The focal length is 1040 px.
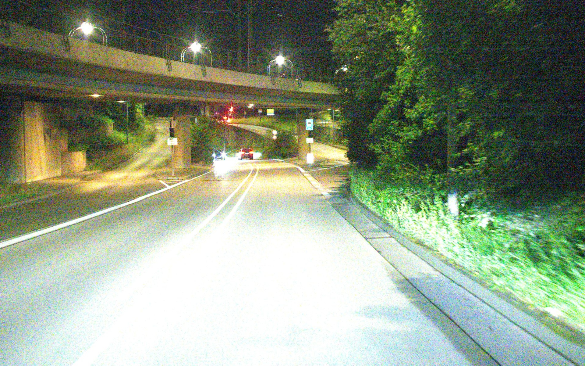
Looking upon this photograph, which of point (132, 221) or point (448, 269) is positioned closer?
point (448, 269)

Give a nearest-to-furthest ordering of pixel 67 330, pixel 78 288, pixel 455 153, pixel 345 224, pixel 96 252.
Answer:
pixel 67 330 → pixel 78 288 → pixel 96 252 → pixel 455 153 → pixel 345 224

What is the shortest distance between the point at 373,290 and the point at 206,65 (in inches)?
2172

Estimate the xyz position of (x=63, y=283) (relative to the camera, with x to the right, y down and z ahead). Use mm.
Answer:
(-2832, 1285, 13014)

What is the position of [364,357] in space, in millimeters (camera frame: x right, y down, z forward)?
(587, 1407, 8314)

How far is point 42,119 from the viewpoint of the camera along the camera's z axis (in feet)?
191

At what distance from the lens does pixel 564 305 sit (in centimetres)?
866

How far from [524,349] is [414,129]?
13614 millimetres

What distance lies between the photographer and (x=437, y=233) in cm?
1658

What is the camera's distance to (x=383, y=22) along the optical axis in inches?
1116

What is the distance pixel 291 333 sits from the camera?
9.34m

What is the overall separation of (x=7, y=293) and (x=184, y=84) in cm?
5606

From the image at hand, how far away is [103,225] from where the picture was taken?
936 inches

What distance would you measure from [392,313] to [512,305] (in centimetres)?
121

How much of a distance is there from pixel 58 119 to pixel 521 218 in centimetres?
5524

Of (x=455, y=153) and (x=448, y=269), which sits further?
(x=455, y=153)

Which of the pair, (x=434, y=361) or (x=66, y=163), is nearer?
(x=434, y=361)

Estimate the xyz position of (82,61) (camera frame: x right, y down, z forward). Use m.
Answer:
(-9.42, -5.32, 47.30)

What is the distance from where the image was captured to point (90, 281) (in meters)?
13.3

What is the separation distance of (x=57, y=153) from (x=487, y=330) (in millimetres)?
56847

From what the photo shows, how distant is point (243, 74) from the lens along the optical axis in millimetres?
73979

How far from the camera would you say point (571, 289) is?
8815 millimetres

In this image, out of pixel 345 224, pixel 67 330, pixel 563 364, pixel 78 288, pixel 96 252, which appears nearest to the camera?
pixel 563 364
